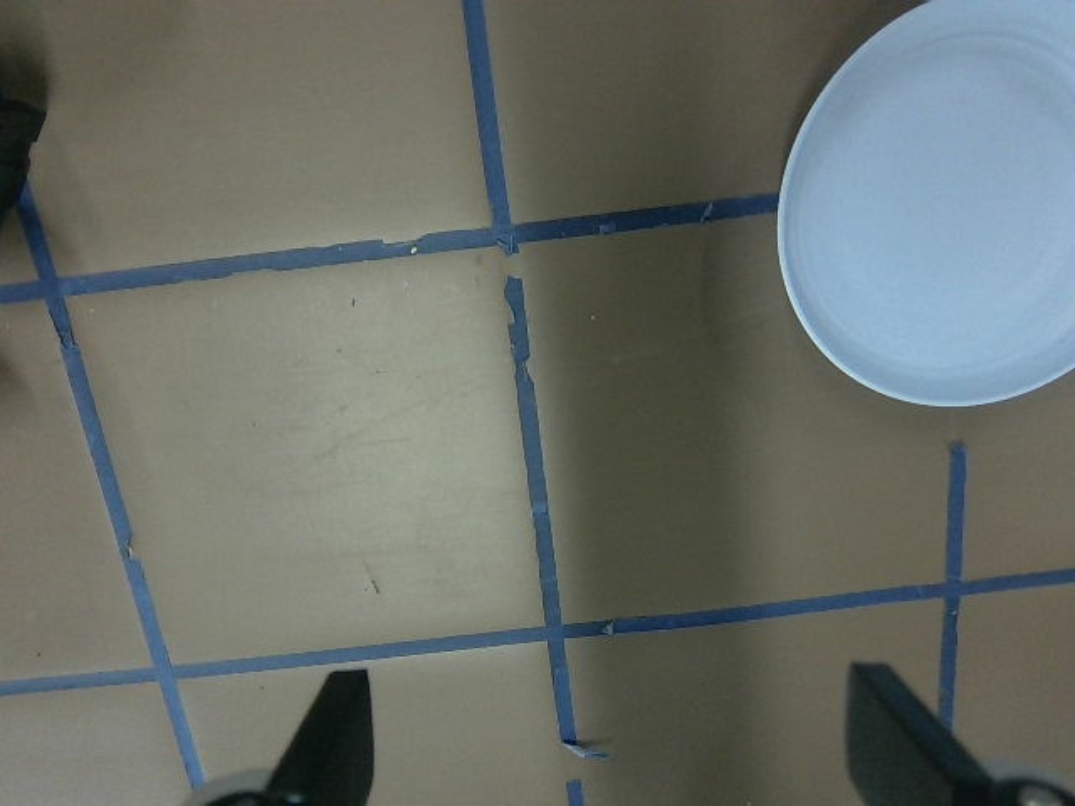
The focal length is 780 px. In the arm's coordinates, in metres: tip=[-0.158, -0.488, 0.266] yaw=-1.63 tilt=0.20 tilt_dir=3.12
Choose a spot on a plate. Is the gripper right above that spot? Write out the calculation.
Plate: at (928, 214)
Where the gripper would land: (560, 359)
Gap right in the picture ≈ 0.191 m
Gap up in the picture ≈ 0.076 m
Picture right, in the arm's axes = (cos(yaw), sin(yaw)) = (cos(-1.63), sin(-1.63)) = (-0.059, -0.998)
Picture up, in the arm's axes = (-sin(yaw), cos(yaw)) = (0.998, -0.059)
Move = gap right * picture right + gap up * picture up = 0.191 * (-0.059, -0.998) + 0.076 * (0.998, -0.059) = (0.065, -0.195) m
Target = tip + move = (-0.158, -0.488) + (0.065, -0.195) = (-0.093, -0.683) m
Distance to move = sqrt(0.065^2 + (-0.195)^2) = 0.206 m
Lined up (within 0.02 m)? 0.206 >= 0.02, so no
